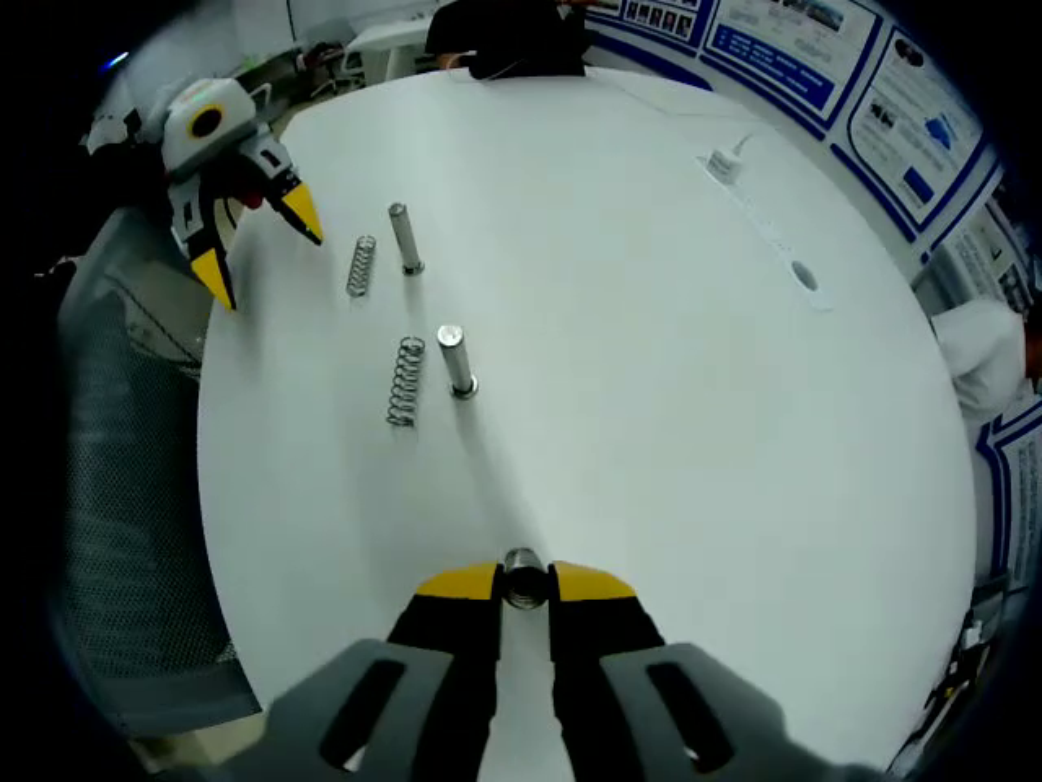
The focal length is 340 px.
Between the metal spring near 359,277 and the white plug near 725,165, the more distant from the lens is the white plug.
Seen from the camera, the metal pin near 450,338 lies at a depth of 142 millimetres.
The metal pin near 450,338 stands 57 millimetres high.
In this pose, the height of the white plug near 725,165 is 41 millimetres.
